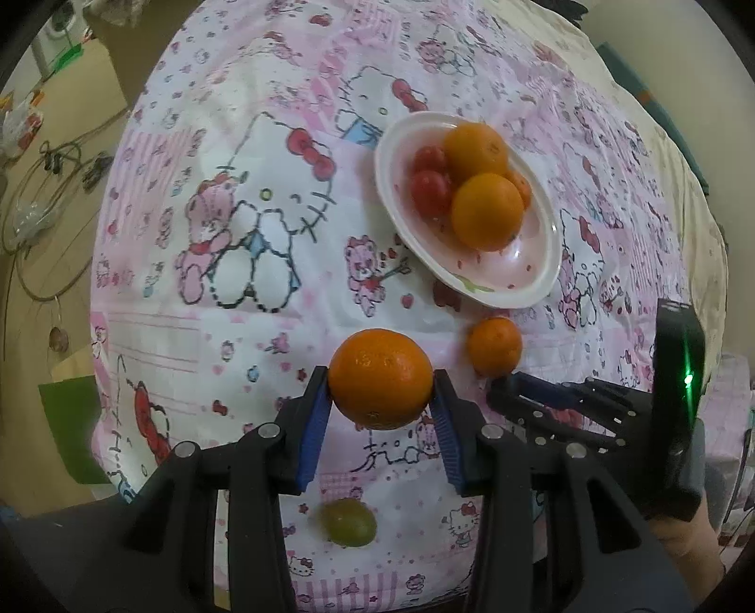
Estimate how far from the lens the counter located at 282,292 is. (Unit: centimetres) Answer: 16 centimetres
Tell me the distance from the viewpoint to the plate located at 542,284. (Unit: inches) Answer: 9 inches
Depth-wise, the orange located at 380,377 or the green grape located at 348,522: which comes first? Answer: the orange
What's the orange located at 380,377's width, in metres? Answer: 0.04 metres
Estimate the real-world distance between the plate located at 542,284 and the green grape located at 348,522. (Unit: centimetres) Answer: 23 centimetres
